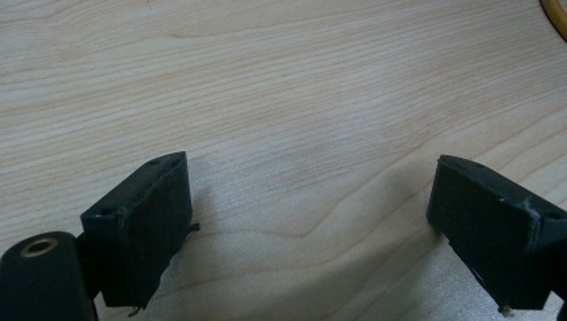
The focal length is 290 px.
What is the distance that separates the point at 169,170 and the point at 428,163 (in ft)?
0.366

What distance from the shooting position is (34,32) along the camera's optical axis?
0.508 ft

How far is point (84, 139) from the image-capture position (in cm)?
13.1

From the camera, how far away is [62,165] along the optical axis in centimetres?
12.6

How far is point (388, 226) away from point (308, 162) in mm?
44

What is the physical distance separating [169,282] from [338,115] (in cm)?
10.4

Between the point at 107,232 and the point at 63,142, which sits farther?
the point at 63,142

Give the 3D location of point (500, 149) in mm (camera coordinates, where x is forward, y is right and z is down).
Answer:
(137, 103, -6)

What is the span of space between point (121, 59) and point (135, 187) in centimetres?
10.9

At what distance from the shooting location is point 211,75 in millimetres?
147

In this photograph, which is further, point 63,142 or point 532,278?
point 63,142

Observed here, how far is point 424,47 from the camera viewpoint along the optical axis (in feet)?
0.523

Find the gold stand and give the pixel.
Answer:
(558,15)

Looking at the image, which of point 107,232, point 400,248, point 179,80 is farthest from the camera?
point 179,80

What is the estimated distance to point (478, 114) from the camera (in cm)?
14.4

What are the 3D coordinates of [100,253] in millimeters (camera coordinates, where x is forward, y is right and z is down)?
(63, -40, 20)

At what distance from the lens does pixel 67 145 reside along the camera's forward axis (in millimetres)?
130

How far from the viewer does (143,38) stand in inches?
6.12
